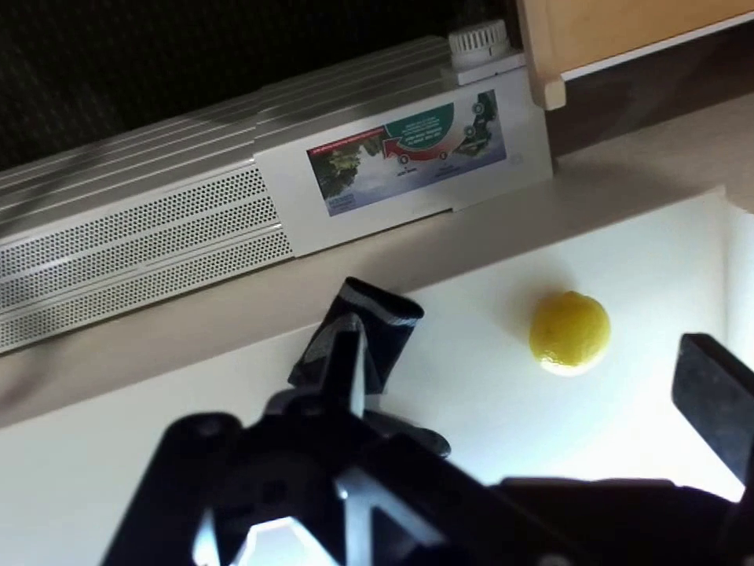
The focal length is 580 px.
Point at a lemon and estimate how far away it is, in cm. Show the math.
Pixel: (570, 332)
Edges: (563, 375), (575, 291)
Size in the image = √((575 − 563)² + (375 − 291)²) = 85 px
Physical size ≈ 7.2 cm
Depth = focal length × physical size / size in the image = 580 × 7.2 / 85 = 49.1 cm
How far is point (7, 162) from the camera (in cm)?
107.1
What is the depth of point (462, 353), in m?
0.527
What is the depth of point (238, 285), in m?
0.626
